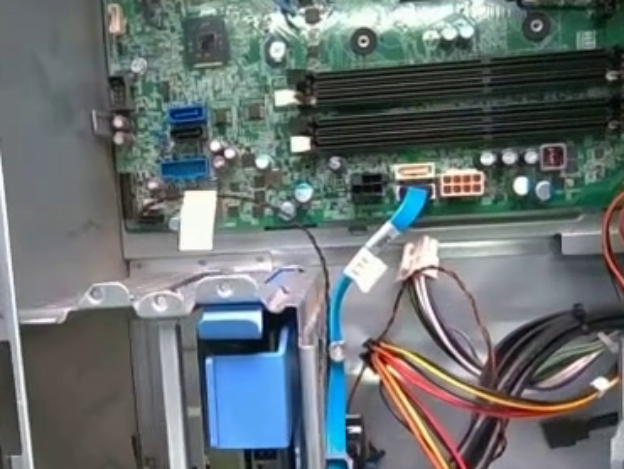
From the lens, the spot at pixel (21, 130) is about 0.24 metres away.
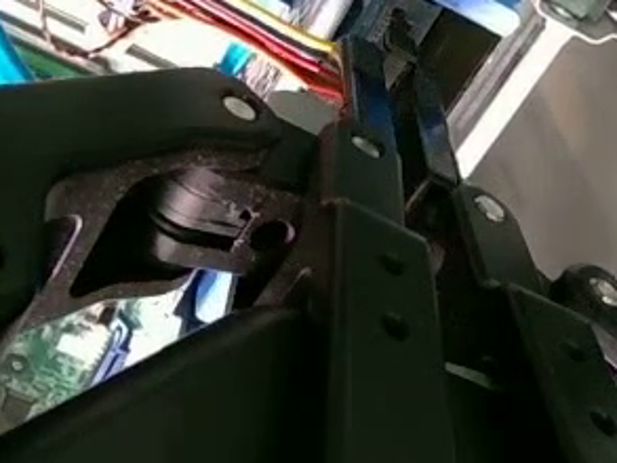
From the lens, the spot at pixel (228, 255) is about 0.12 metres away.
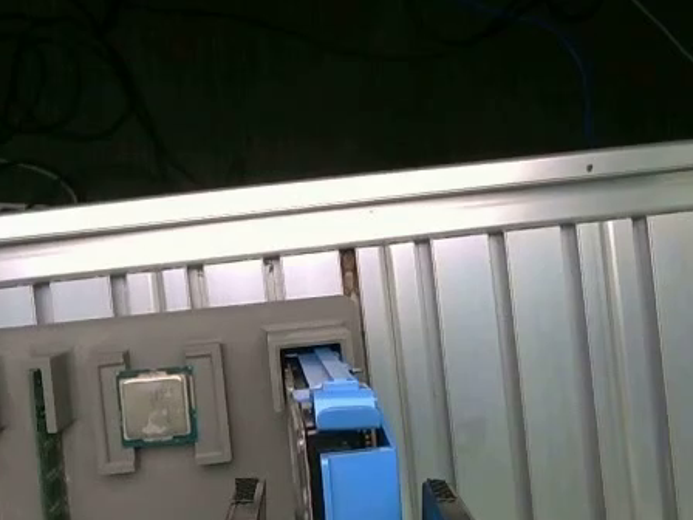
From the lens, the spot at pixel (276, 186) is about 0.32 metres away.
